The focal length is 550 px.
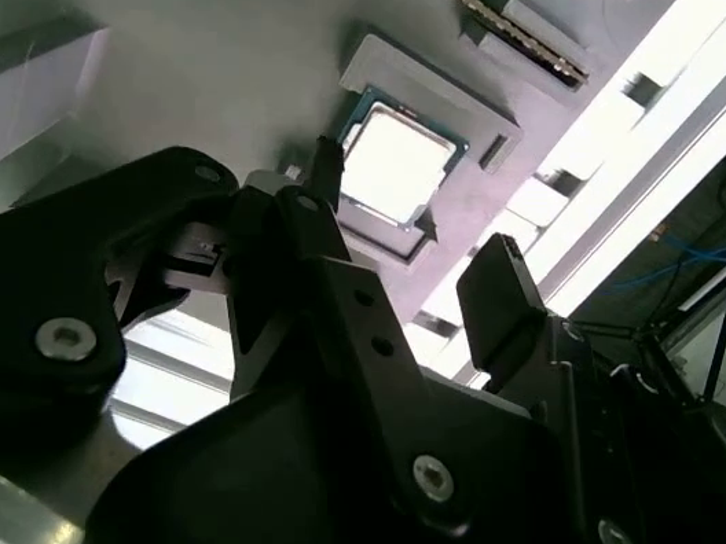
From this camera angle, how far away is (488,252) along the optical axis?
0.496 ft

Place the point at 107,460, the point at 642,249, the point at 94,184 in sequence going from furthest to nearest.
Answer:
the point at 642,249 → the point at 94,184 → the point at 107,460

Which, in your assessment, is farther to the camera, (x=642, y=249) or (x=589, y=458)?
(x=642, y=249)

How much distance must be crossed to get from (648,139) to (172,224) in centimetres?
16.8

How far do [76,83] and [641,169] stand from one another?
0.194 meters

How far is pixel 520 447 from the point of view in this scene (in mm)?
83

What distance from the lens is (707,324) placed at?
1144 millimetres

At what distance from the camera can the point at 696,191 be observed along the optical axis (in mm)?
1111

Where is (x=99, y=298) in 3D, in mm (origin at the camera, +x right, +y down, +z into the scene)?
(-35, 4, 73)

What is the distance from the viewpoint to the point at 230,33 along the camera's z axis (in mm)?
163

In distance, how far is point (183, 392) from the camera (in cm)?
26.0

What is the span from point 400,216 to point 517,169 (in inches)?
1.75

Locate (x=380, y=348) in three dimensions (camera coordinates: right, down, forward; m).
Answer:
(0.003, 0.012, 0.083)

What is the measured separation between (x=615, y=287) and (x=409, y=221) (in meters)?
1.211

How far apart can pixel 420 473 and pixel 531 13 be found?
4.88 inches

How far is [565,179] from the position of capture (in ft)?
0.651

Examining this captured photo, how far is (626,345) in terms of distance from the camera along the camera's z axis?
1.246 metres

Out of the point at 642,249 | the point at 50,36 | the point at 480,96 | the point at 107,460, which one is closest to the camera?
the point at 107,460

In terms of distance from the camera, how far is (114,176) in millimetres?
95

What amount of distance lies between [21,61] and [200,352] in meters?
0.148

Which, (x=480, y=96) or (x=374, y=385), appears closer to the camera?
(x=374, y=385)

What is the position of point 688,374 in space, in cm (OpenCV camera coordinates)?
(73.5, 23.1, 121.9)

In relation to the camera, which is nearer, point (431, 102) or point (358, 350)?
point (358, 350)
